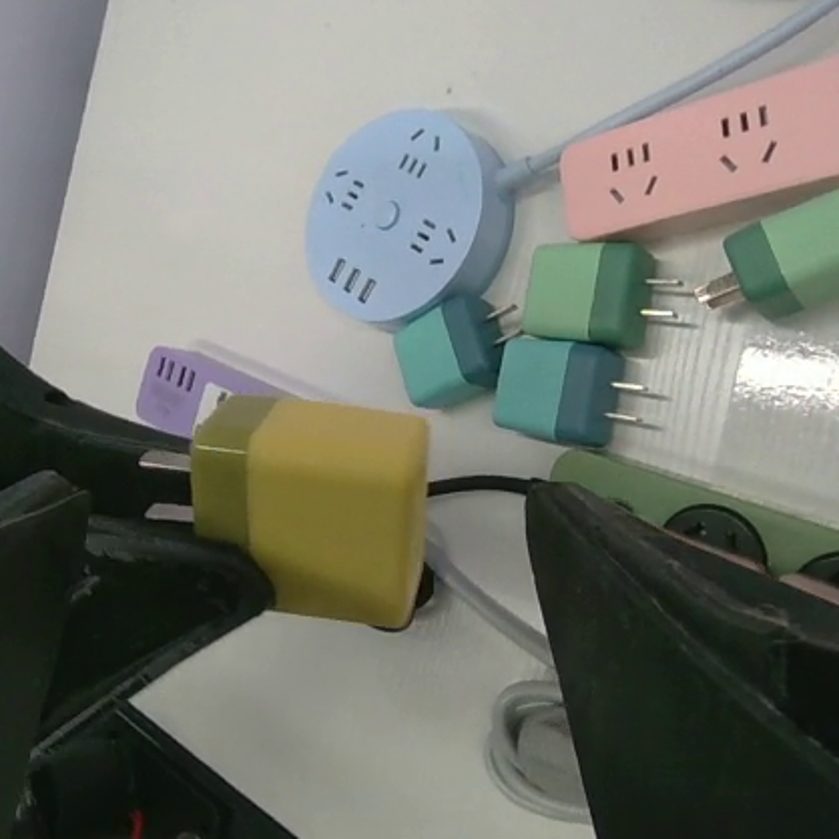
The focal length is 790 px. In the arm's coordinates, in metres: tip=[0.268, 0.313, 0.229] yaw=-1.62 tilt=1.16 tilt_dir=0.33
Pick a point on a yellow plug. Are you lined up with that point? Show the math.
Yellow plug: pixel (314, 486)
Where the gripper would land, going straight down: (302, 493)
Error right in the picture ≈ 0.003 m
Error up in the picture ≈ 0.001 m
Picture right, in the arm's axes = (cos(yaw), sin(yaw)) = (cos(-1.62), sin(-1.62)) = (-0.049, -0.999)
Picture up, in the arm's axes = (-sin(yaw), cos(yaw)) = (0.999, -0.049)
Move = error right × picture right + error up × picture up = 0.003 × (-0.049, -0.999) + 0.001 × (0.999, -0.049) = (0.001, -0.003) m
Target = tip + move = (0.268, 0.313) + (0.001, -0.003) = (0.269, 0.310) m
Distance to move = √(0.001² + (-0.003)²) = 0.003 m
Lined up (within 0.02 m)? 0.003 < 0.02, so yes
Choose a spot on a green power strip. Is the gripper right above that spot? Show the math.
Green power strip: pixel (787, 540)
Where the gripper would land, going straight down: (302, 493)
Error right in the picture ≈ 0.045 m
Error up in the picture ≈ -0.013 m
Picture right, in the arm's axes = (cos(yaw), sin(yaw)) = (cos(-1.62), sin(-1.62)) = (-0.049, -0.999)
Picture up, in the arm's axes = (-sin(yaw), cos(yaw)) = (0.999, -0.049)
Move = error right × picture right + error up × picture up = 0.045 × (-0.049, -0.999) + (-0.013) × (0.999, -0.049) = (-0.015, -0.044) m
Target = tip + move = (0.268, 0.313) + (-0.015, -0.044) = (0.253, 0.269) m
Distance to move = √((-0.015)² + (-0.044)²) = 0.046 m
Lined up (within 0.02 m)? 0.046 ≥ 0.02, so no
